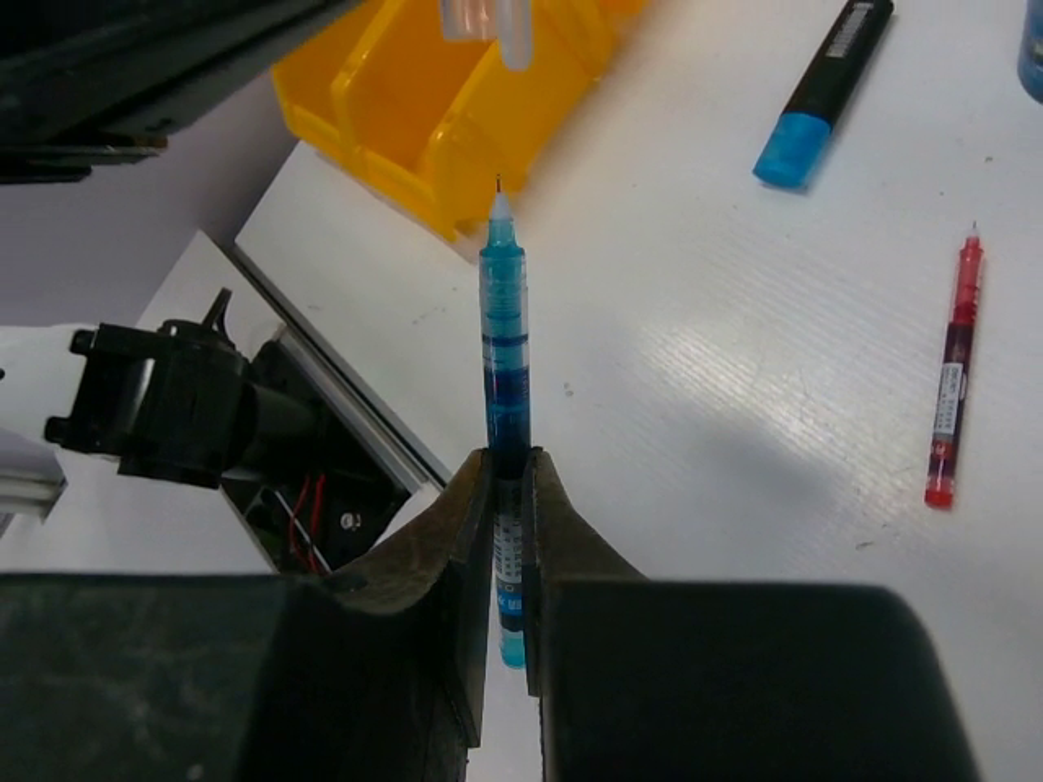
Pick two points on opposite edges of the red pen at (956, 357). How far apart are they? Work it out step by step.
Actual span ≈ 11.9 cm
Edge pixels: (937, 507), (973, 230)
Apparent span = √((973 - 937)² + (507 - 230)²) = 279 px
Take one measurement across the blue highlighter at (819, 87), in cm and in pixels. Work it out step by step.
Actual span ≈ 2.5 cm
Edge pixels: (802, 79), (848, 101)
Apparent span = √((848 - 802)² + (101 - 79)²) = 51 px
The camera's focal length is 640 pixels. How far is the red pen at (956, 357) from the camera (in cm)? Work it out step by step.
Depth = focal length × actual span / apparent span = 640 × 11.9 / 279 = 27.3 cm
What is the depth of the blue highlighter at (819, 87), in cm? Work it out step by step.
Depth = focal length × actual span / apparent span = 640 × 2.5 / 51 = 31.4 cm
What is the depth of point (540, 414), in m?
0.36
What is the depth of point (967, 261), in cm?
26.7
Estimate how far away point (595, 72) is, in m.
0.41
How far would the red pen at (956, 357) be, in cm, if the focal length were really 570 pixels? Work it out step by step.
Depth = focal length × actual span / apparent span = 570 × 11.9 / 279 = 24.3 cm
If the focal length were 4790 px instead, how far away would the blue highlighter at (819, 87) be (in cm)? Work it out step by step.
Depth = focal length × actual span / apparent span = 4790 × 2.5 / 51 = 234.8 cm
